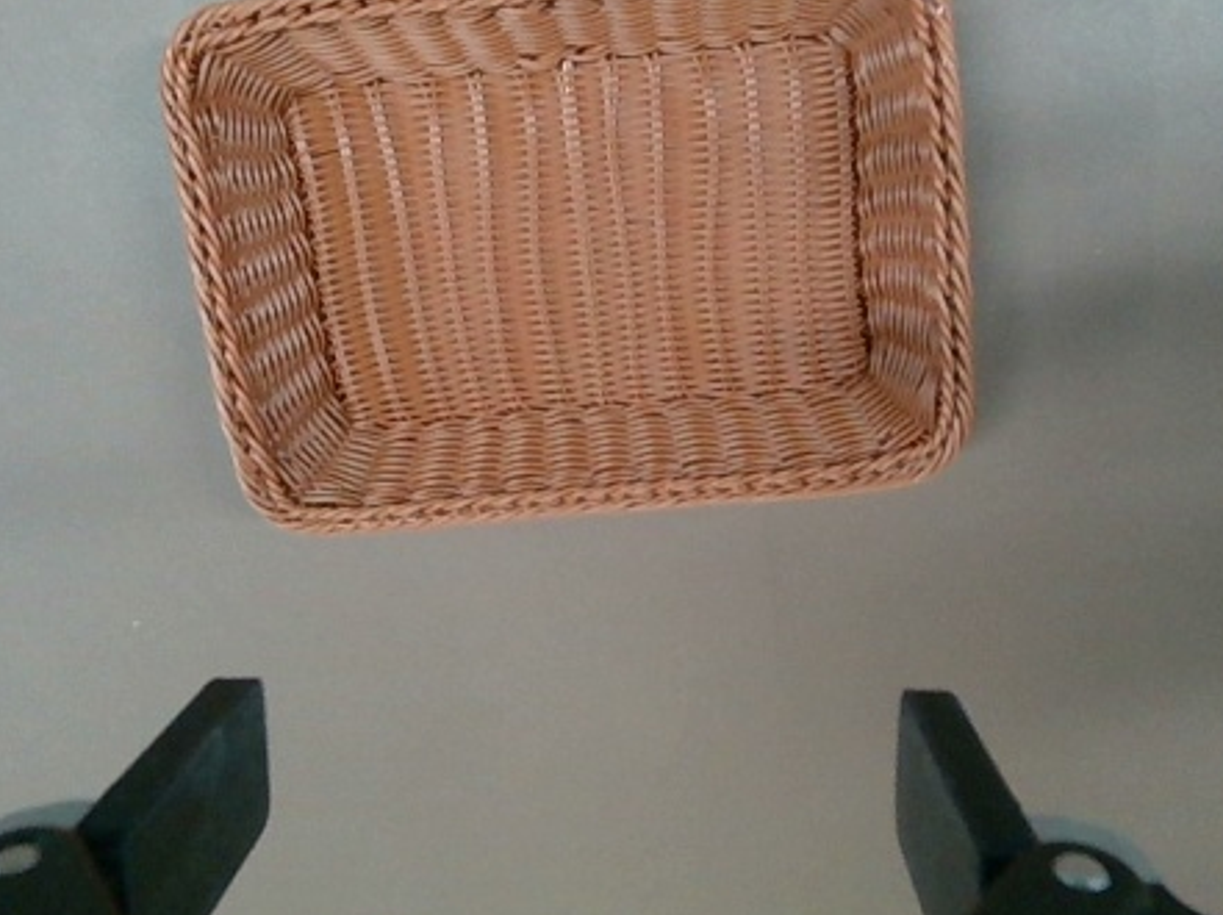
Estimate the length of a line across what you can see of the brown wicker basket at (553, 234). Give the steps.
True size ≈ 34.5 cm
Edge pixels: (196, 272), (964, 204)
Size in the image = √((964 − 196)² + (272 − 204)²) = 771 px
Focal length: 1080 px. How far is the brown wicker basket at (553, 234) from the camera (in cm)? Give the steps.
Depth = focal length × true size / size in the image = 1080 × 34.5 / 771 = 48.3 cm
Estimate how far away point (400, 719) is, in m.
0.60
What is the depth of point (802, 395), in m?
0.55
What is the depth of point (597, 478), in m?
0.51
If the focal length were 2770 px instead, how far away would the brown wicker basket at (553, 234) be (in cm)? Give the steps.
Depth = focal length × true size / size in the image = 2770 × 34.5 / 771 = 123.9 cm
